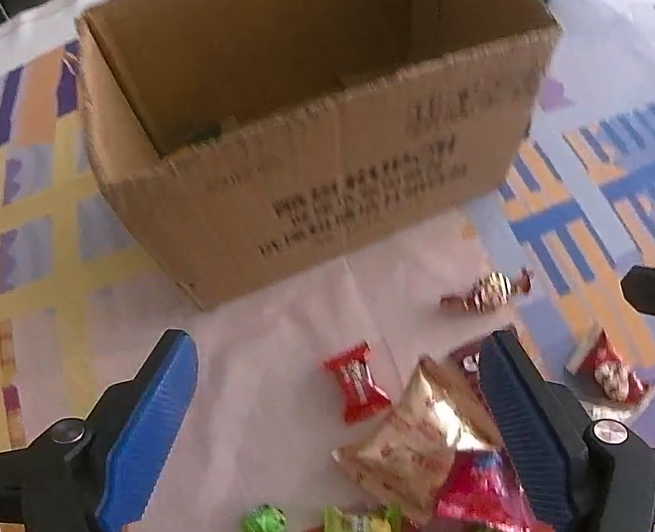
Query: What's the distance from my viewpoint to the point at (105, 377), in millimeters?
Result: ~290 mm
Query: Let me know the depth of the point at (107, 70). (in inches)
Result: ~10.0 in
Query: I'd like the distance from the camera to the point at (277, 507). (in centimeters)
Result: ~25.1 cm
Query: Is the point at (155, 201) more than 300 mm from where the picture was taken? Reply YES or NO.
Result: NO
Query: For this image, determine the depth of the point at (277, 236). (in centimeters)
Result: ~25.2 cm
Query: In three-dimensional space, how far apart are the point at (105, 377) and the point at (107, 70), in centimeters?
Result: ~19.8 cm
